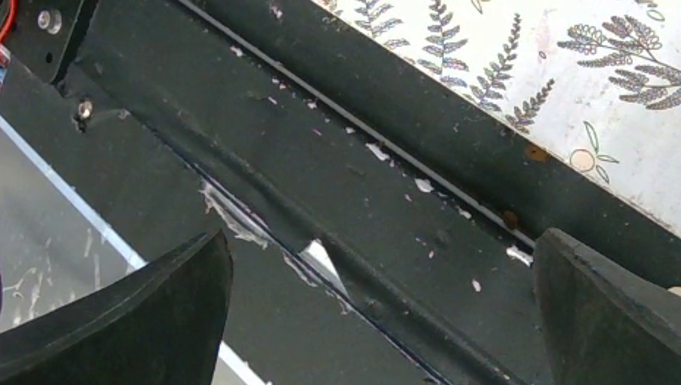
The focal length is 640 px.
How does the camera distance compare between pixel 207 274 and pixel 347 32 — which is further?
pixel 347 32

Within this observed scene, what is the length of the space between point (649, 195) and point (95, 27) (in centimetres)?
29.3

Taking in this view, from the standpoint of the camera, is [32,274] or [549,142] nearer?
[549,142]

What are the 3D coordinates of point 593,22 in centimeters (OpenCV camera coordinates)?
(8.8, -5.9, 21.2)

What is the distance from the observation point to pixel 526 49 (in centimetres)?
22.5

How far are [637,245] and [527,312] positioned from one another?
0.149ft

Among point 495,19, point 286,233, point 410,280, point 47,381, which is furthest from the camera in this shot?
point 286,233

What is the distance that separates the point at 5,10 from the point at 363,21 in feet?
0.790

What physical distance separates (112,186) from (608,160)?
0.251 metres

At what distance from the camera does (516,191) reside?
23.4 centimetres

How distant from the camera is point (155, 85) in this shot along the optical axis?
1.074 ft

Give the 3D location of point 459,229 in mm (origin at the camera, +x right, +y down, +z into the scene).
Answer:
(46, 14, 242)

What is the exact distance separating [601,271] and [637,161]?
11.3 cm

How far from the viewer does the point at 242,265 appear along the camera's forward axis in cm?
29.7

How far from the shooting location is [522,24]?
0.740ft

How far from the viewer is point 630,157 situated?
207 millimetres

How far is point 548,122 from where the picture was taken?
222 millimetres

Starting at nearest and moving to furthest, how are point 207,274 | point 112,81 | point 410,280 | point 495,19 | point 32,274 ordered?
point 207,274 < point 495,19 < point 410,280 < point 112,81 < point 32,274

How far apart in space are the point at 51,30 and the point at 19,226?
0.394 ft

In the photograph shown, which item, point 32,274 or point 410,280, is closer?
point 410,280

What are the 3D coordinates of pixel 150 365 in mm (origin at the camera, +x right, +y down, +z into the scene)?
(-30, 28, 104)

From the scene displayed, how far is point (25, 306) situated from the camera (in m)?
0.391

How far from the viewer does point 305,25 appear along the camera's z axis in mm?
284
